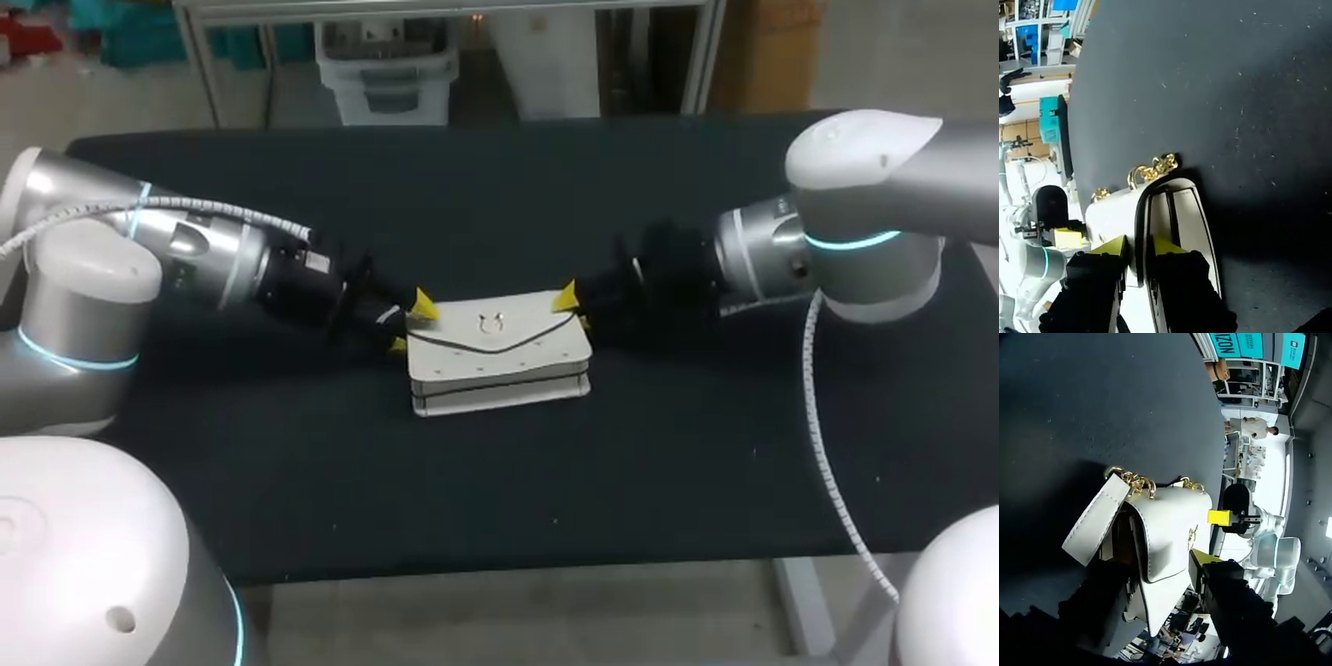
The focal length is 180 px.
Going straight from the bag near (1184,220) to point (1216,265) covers 4.0 centimeters.
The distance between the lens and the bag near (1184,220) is 11.7 centimeters.
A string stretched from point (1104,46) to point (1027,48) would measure 376.4 centimeters.
